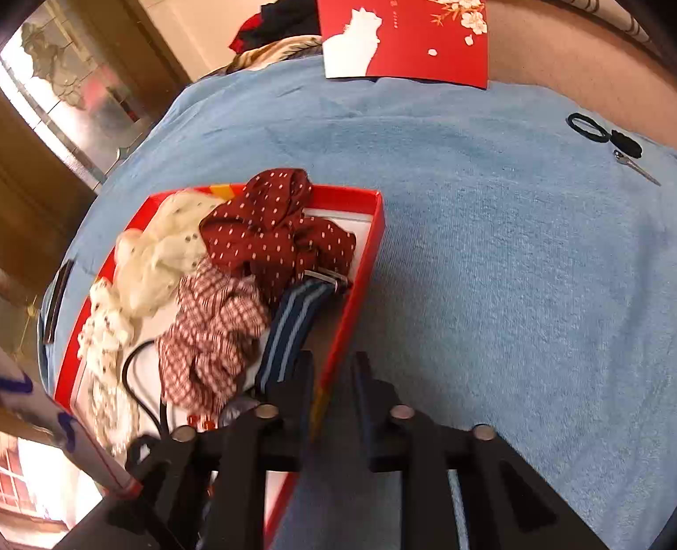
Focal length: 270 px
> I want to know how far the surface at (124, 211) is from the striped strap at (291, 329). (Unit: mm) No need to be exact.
376 millimeters
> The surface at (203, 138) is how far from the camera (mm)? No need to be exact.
The camera is 335 millimeters from the surface at (203, 138).
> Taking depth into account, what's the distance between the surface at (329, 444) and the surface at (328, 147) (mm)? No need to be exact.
Roughly 228 millimeters.
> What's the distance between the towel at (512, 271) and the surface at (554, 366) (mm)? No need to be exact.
About 60 millimeters apart.
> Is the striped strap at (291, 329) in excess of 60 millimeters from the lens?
yes
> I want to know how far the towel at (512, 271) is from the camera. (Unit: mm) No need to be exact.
Estimated at 134 millimeters.
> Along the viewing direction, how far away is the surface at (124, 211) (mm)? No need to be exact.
Looks like 308 millimeters.
